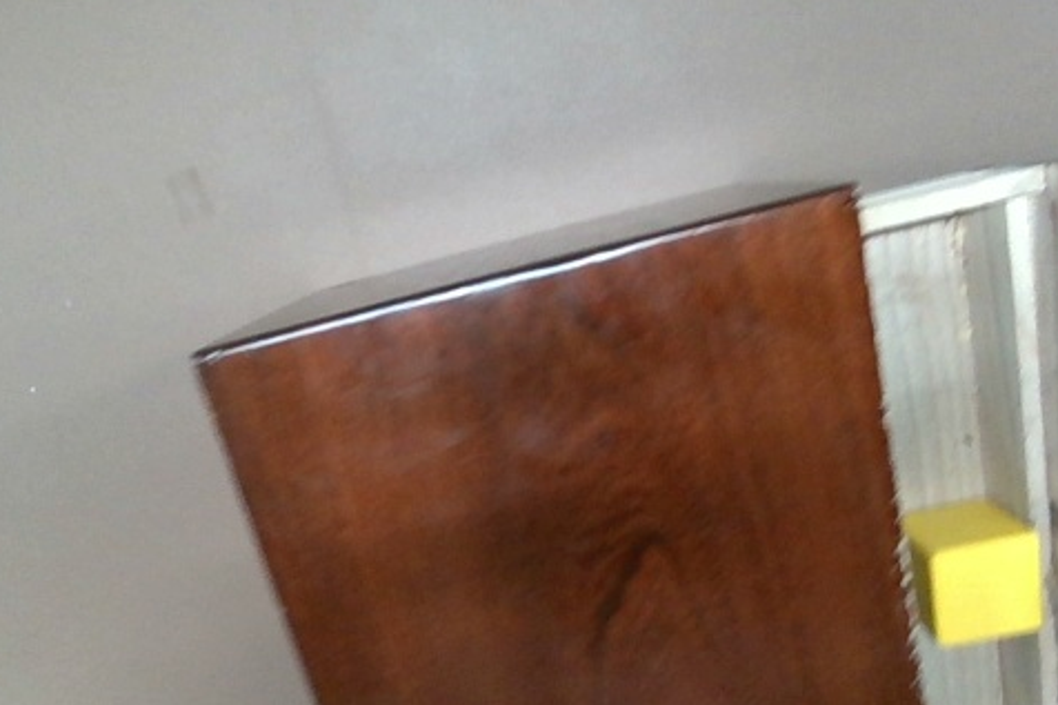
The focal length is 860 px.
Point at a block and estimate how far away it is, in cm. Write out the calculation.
Location: (972, 568)
Opposite edges: (967, 502), (988, 640)
Span in the image = √((988 − 967)² + (640 − 502)²) = 140 px
Physical span ≈ 6.5 cm
Depth = focal length × physical span ÷ span in the image = 860 × 6.5 ÷ 140 = 39.9 cm
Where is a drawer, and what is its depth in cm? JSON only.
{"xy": [983, 305], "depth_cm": 38.5}
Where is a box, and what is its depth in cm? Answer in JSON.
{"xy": [594, 617], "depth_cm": 35.5}
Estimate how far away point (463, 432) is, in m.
0.34
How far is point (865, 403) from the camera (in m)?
0.33
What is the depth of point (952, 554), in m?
0.38
